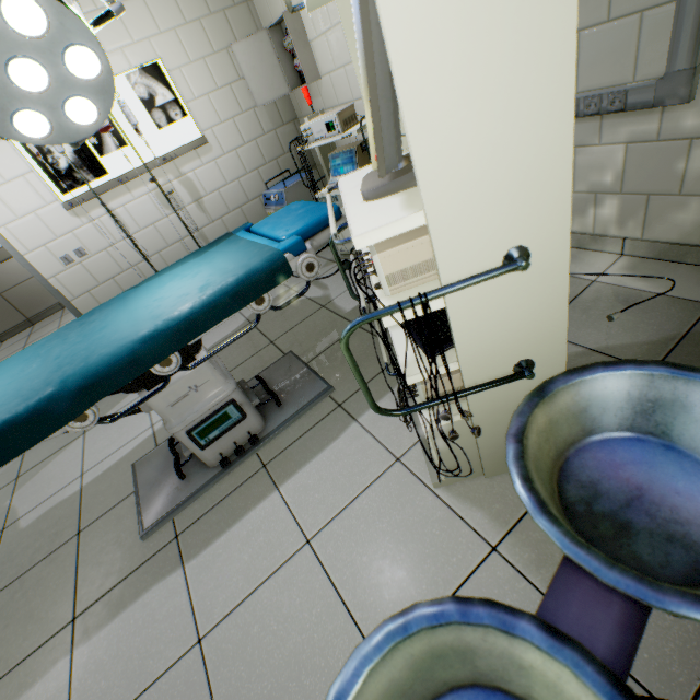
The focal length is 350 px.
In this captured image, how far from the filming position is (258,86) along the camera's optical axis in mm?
3344

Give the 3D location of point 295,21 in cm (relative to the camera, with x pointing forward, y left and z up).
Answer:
(292, 45, 274)

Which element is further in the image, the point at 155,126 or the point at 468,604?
the point at 155,126

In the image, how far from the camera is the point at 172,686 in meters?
1.21

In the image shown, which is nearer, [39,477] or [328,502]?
[328,502]

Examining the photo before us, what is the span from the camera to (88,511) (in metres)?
2.01

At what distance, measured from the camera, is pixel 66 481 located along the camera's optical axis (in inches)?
90.4

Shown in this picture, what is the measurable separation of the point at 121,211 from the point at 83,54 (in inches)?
86.7

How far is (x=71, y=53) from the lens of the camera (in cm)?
141

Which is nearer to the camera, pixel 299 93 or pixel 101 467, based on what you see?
pixel 101 467

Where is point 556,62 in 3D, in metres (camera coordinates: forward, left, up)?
(0.55, -0.33, 0.46)

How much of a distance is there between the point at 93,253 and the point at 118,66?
1606mm

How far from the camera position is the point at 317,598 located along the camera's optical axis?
4.12 ft

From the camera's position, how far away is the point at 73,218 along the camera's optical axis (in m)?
3.17

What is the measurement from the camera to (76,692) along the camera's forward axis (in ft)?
4.29

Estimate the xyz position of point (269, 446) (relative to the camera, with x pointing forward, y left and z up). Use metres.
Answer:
(1.89, 0.43, -0.52)

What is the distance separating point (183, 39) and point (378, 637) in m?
4.41

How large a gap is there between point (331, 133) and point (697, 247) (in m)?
2.19

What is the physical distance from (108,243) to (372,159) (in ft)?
11.9

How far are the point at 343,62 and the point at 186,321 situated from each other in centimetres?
277

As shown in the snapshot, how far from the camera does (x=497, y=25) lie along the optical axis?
521mm

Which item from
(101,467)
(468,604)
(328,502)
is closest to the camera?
(468,604)

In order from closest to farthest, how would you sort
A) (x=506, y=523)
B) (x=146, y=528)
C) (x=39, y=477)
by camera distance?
(x=506, y=523), (x=146, y=528), (x=39, y=477)
